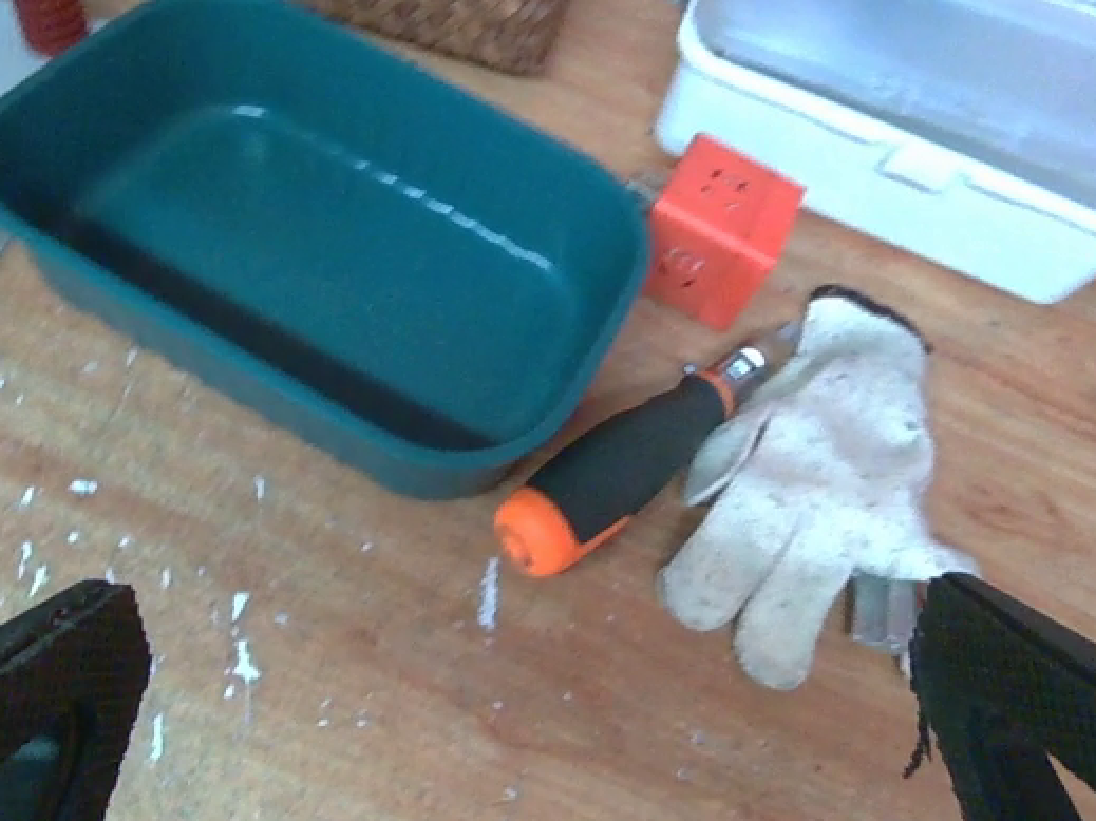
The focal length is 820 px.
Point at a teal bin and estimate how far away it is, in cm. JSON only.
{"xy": [374, 258], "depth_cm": 37.9}
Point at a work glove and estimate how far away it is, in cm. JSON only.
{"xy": [816, 475], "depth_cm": 32.8}
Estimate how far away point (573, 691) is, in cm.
29.8
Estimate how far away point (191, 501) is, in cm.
30.6
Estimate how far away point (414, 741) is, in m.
0.278
